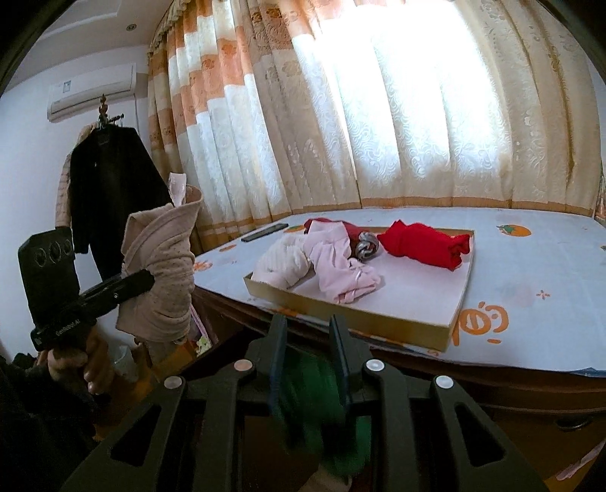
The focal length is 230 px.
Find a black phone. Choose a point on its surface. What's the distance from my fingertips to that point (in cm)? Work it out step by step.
Where the fingertips would meet: at (308, 325), depth: about 12.9 cm
Black phone: at (280, 226), depth: about 79.4 cm
Ahead = object depth - fingertip depth = 79.4 - 12.9 = 66.5 cm
Right of the fingertips: about -8.8 cm
Down from the fingertips: about -15.5 cm
Total distance = sqrt(ahead^2 + right^2 + down^2) = sqrt(66.5^2 + (-8.8)^2 + (-15.5)^2) = 68.8 cm
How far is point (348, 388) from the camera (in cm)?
7.1
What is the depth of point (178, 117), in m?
1.17
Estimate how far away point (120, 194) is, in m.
0.93
